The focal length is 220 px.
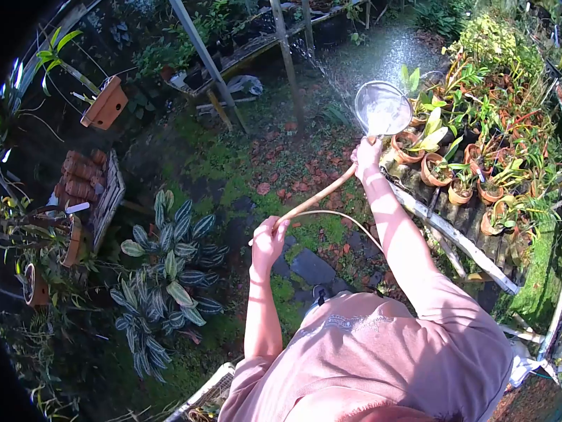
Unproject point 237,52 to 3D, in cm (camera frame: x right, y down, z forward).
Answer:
(-44.9, -144.6, 156.3)

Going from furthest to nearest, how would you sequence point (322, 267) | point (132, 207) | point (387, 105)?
1. point (132, 207)
2. point (322, 267)
3. point (387, 105)

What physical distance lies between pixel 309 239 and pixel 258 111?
4.639ft

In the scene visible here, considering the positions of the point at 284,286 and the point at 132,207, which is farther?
the point at 132,207

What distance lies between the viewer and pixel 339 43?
1.991m

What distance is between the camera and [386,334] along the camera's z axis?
22.8cm

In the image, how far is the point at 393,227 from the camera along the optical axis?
0.411 metres

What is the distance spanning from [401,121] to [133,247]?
5.057 feet

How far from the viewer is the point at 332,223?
1533mm

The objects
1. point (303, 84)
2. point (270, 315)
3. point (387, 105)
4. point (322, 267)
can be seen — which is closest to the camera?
point (270, 315)

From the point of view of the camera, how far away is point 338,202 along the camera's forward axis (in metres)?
1.586

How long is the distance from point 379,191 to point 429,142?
0.338 m

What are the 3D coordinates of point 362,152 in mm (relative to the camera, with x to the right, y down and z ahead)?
(204, -150, 508)

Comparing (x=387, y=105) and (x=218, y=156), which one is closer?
(x=387, y=105)

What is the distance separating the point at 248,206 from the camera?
1.746 meters

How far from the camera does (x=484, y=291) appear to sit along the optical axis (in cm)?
93.1

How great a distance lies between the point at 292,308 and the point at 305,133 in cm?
143.3

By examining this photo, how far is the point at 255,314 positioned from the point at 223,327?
1.325 metres

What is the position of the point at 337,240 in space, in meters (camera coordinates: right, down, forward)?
(0.396, 0.207, 1.482)

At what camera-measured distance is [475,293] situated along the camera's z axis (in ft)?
3.107

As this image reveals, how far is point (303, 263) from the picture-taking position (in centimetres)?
147.2

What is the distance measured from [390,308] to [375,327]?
15.0 cm
